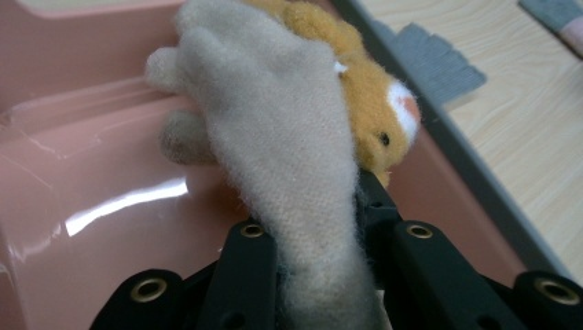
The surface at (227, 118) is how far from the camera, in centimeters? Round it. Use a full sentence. The distance between the lens and the surface at (227, 118) is 9 cm.
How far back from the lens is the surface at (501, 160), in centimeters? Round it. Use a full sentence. The surface at (501, 160) has a depth from the camera of 26 cm.
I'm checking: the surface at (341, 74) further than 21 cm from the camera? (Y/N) N
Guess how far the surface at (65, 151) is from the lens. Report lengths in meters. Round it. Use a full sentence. Seen from the camera, the surface at (65, 151) lies at a depth of 0.17 m.
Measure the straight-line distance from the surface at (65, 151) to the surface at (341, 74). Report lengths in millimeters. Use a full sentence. Between the surface at (65, 151) and the surface at (341, 74), the distance is 159 mm.
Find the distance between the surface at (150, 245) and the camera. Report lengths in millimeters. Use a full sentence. In this image, the depth of the surface at (150, 245) is roughly 159 mm.
